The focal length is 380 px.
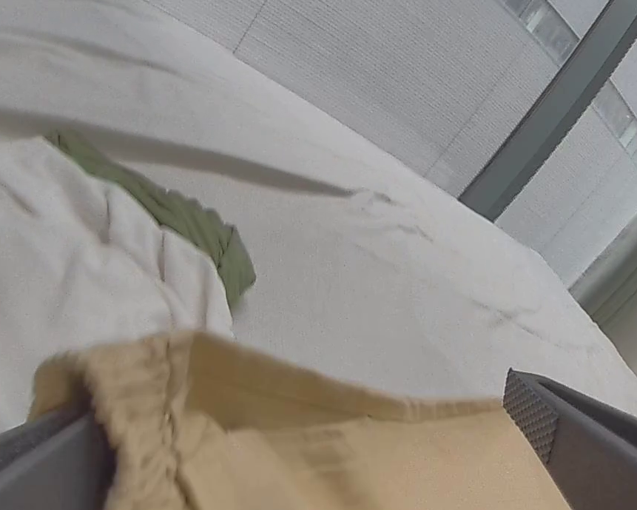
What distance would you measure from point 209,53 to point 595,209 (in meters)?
1.615

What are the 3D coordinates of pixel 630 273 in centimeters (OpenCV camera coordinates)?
(147.8, 14.1, 152.4)

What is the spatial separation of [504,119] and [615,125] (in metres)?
0.480

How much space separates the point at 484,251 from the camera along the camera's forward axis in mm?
866

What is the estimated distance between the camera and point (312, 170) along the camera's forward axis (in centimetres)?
52.3

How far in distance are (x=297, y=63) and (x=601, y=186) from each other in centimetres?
132.1

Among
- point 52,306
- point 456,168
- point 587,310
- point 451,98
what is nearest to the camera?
point 52,306

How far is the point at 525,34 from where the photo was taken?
1.075 metres

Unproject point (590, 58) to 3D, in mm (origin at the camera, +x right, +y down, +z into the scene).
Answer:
(985, -667, 1074)

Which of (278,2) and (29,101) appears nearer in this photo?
(29,101)

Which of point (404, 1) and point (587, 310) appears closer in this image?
point (404, 1)

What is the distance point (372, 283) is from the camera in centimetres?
39.8

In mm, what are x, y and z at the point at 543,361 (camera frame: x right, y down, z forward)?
(339, 172, 534)

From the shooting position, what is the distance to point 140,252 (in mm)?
183

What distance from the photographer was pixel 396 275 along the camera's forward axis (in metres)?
0.448

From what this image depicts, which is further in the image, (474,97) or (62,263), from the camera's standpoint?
(474,97)

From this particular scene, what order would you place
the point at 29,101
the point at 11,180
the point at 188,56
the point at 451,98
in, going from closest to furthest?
1. the point at 11,180
2. the point at 29,101
3. the point at 188,56
4. the point at 451,98

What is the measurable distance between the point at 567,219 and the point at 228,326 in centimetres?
164.7

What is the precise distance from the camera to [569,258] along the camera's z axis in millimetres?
1553

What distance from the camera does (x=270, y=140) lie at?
52.0cm

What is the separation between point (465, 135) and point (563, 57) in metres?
0.494

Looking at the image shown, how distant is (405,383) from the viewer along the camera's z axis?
0.998 feet

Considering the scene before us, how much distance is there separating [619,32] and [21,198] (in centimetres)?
163.3
